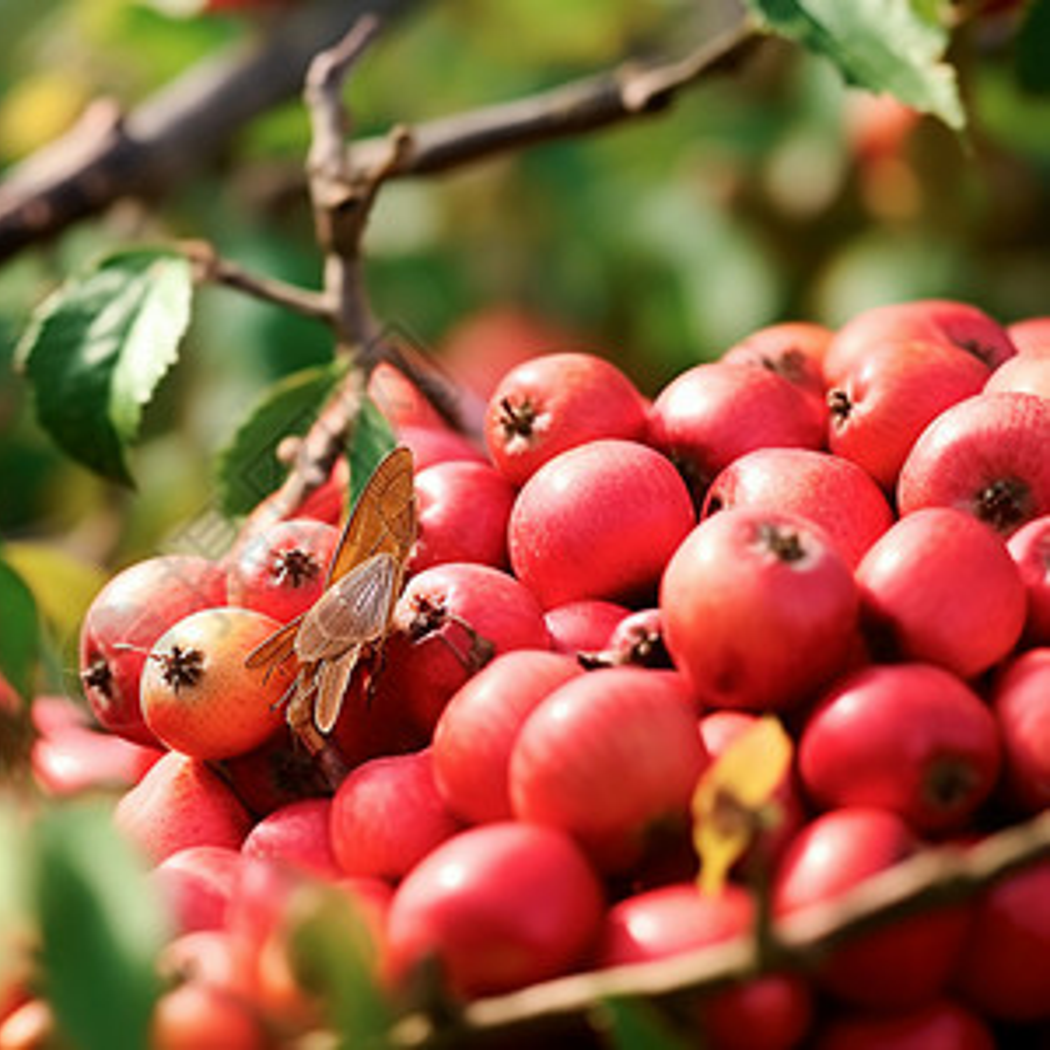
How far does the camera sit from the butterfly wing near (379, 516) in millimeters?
It's roughly 280 mm from the lens.
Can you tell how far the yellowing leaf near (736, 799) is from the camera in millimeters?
245 mm from the camera.
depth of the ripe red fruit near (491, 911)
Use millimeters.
About 247 mm from the camera.
